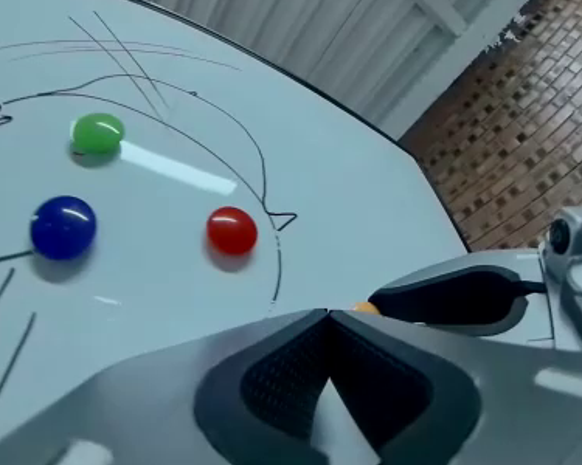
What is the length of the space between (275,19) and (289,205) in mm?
1455

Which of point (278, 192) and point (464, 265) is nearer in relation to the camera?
point (464, 265)

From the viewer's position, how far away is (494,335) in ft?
0.256

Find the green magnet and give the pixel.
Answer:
(98, 132)

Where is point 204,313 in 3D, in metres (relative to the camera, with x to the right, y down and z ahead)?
(-0.040, 0.038, 0.105)

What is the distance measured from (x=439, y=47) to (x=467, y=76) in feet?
1.626

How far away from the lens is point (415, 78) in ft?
4.337

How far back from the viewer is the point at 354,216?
0.216 m

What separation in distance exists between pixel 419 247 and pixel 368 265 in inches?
4.67

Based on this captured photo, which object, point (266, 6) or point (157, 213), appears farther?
point (266, 6)

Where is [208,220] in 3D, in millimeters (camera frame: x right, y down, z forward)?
(-43, -5, 121)

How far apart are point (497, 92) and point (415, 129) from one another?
52.4 centimetres

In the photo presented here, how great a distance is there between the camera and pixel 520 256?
0.104m

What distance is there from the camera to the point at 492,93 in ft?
2.500

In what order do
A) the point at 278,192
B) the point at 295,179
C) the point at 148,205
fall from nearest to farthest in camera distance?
the point at 148,205
the point at 278,192
the point at 295,179

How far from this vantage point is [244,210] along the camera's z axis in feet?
0.484

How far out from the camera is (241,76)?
235mm

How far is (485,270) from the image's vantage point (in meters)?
0.111
